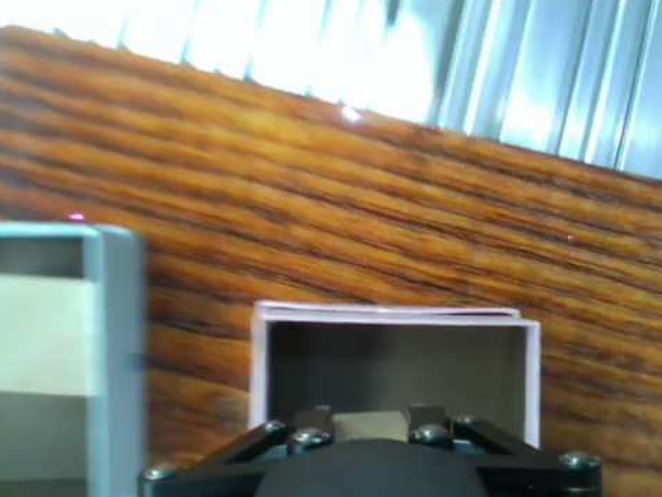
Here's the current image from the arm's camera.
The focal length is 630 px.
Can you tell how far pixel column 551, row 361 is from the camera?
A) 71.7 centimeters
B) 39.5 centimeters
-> B)
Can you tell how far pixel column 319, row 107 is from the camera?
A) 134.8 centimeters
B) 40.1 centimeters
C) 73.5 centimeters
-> B)
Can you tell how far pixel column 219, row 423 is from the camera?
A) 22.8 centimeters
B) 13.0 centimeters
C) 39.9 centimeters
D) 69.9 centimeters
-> C)
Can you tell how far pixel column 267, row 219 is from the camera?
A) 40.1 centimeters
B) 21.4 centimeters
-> A)
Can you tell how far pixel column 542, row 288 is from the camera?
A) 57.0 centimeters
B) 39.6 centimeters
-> B)
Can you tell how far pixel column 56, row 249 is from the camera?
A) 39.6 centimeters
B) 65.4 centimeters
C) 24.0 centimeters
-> A)
